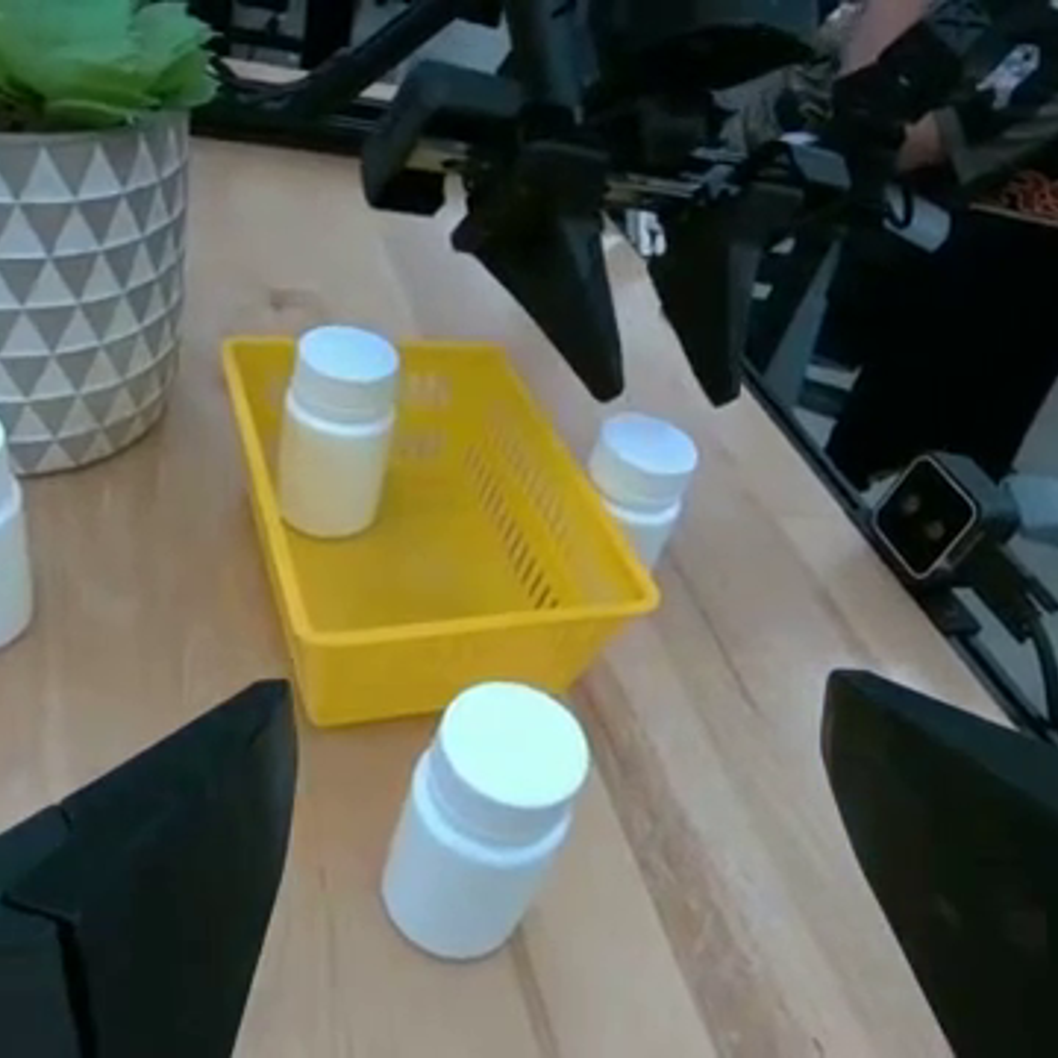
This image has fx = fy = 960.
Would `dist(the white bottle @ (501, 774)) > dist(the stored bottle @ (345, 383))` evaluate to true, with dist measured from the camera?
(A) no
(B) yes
A
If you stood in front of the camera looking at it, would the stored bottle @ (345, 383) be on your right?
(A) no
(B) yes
B
